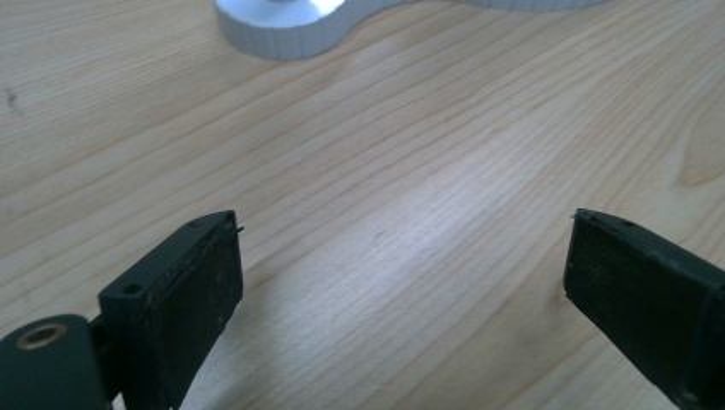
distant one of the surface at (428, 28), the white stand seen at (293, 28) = surface at (428, 28)
